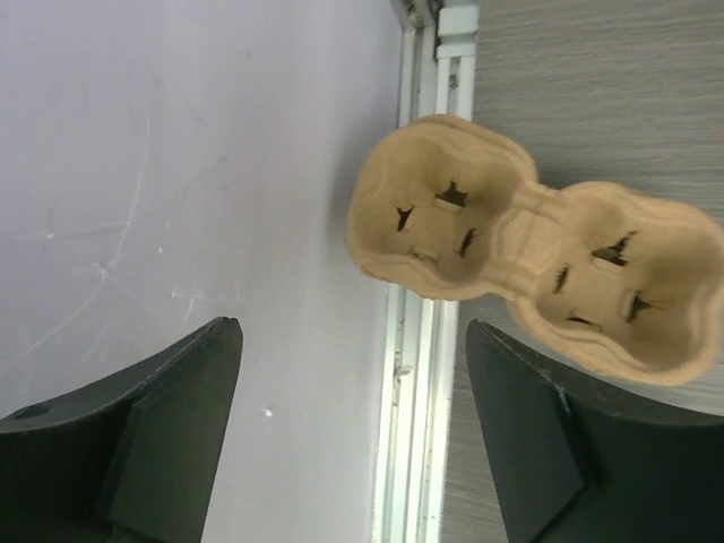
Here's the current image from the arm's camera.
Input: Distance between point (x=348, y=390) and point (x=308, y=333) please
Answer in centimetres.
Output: Around 9.5cm.
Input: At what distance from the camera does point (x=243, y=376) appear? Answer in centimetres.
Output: Around 21.3cm.
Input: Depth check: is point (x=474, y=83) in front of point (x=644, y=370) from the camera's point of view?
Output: No.
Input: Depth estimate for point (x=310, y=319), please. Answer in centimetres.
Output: Around 27.4cm.
